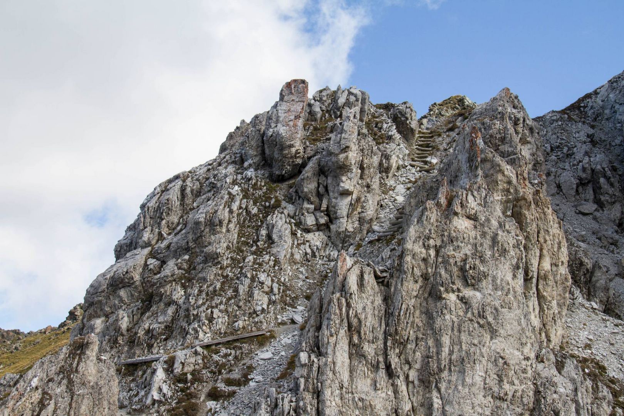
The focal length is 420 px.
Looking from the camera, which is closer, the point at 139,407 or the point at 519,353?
the point at 519,353

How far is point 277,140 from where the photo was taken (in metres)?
50.3

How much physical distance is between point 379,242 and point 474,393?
20627 millimetres

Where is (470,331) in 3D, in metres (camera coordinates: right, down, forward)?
(9.19, 7.13, 24.62)

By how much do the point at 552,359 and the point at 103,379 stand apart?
2756 centimetres

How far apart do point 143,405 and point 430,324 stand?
2115 centimetres

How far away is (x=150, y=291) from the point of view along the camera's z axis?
41.7 metres

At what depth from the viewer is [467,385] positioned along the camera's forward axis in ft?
76.3

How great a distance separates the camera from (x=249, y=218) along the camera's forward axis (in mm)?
45562

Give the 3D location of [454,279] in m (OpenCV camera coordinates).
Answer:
(8.88, 4.46, 26.50)

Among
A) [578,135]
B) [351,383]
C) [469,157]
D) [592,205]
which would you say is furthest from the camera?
[578,135]

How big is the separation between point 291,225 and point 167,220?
14610 millimetres

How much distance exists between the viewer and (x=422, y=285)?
1057 inches

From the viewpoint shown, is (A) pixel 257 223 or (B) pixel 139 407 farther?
(A) pixel 257 223

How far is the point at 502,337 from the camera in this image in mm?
24609

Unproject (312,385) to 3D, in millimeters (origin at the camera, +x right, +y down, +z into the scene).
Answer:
(54, 9973, 23891)

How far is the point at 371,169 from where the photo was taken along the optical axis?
1898 inches

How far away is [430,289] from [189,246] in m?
26.3

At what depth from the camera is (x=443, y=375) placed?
23750 millimetres

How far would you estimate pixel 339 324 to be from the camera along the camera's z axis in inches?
1007

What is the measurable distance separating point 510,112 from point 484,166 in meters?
26.0

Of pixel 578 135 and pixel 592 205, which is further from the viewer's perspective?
pixel 578 135

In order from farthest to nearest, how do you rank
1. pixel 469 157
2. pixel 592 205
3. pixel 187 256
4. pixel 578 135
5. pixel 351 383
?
pixel 578 135
pixel 592 205
pixel 187 256
pixel 469 157
pixel 351 383
